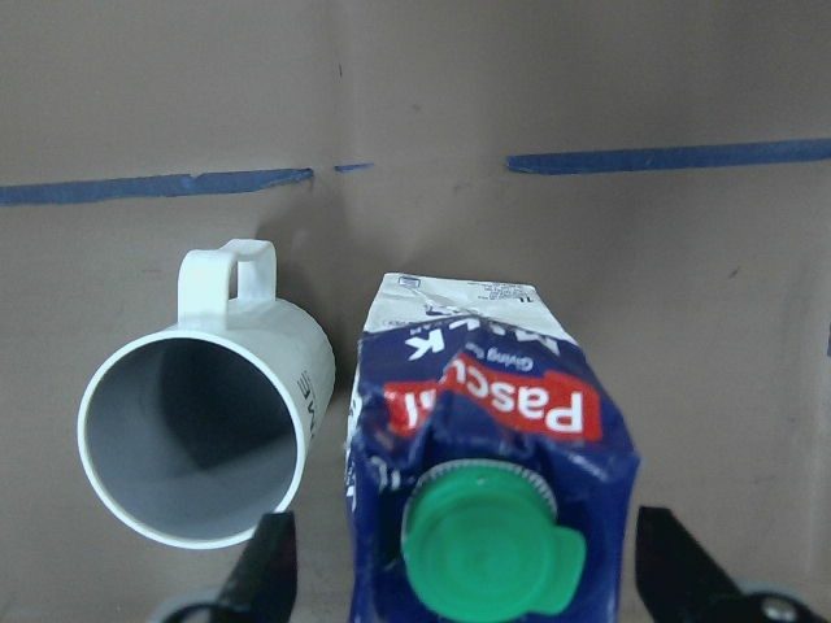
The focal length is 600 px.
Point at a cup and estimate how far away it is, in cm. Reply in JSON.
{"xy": [200, 415], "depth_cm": 29.1}
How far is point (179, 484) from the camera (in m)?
0.249
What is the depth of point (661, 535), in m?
0.132
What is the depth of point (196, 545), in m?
0.221
